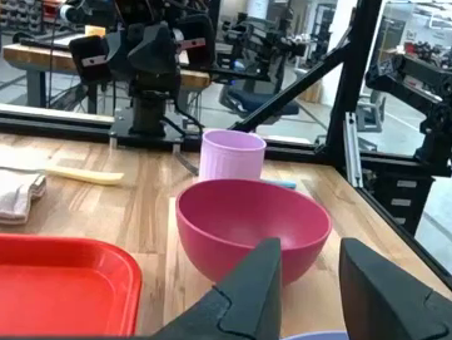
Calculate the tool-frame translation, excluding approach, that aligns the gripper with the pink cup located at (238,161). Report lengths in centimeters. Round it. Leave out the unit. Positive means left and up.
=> [+6, -9]
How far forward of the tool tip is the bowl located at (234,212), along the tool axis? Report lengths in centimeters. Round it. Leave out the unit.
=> 32
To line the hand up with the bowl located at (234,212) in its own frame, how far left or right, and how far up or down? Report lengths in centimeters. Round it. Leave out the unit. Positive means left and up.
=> [+6, -12]
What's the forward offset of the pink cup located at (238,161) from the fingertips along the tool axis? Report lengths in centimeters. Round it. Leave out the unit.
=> 41
